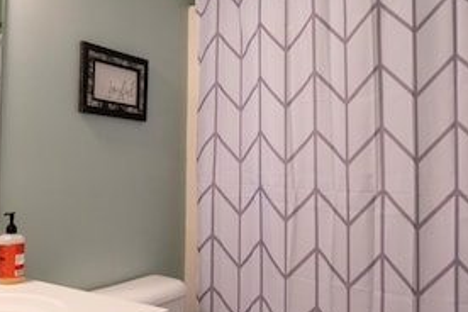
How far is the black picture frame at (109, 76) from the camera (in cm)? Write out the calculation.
Endpoints: (81, 41), (144, 121)
Physical span: about 34.9 cm
Span in pixels = sqrt((144 - 81)^2 + (121 - 41)^2) = 102 px
Focal length: about 450 px
Depth = focal length * physical span / span in pixels = 450 * 34.9 / 102 = 154.0 cm
